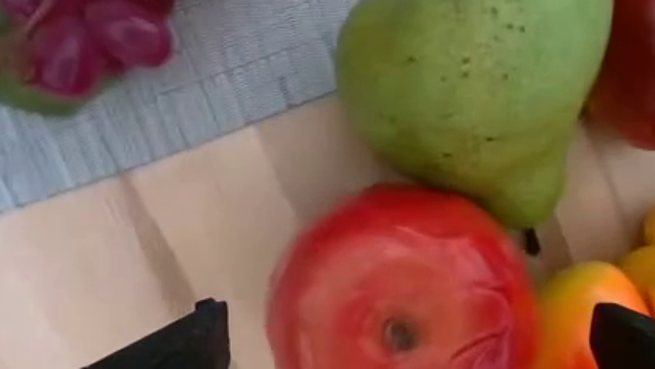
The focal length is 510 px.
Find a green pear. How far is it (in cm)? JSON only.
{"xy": [477, 57], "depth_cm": 12.1}
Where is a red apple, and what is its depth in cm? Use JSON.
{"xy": [398, 317], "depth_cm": 12.3}
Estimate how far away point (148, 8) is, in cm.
14.8
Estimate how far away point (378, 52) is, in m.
0.13
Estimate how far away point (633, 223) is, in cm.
20.7
